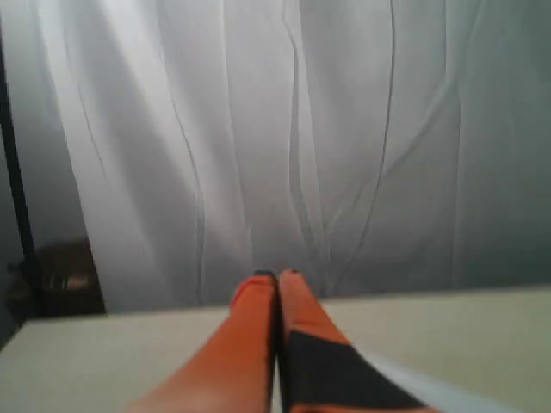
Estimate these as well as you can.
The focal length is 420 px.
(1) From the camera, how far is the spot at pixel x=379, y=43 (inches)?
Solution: about 28.4in
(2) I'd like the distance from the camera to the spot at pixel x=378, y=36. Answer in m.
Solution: about 0.719m
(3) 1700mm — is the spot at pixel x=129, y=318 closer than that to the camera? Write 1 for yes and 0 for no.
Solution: 1
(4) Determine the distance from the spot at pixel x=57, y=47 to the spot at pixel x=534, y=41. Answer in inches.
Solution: about 31.7in
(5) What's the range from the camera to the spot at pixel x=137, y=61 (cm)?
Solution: about 73.3cm
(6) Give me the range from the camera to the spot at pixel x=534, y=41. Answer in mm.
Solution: about 717mm
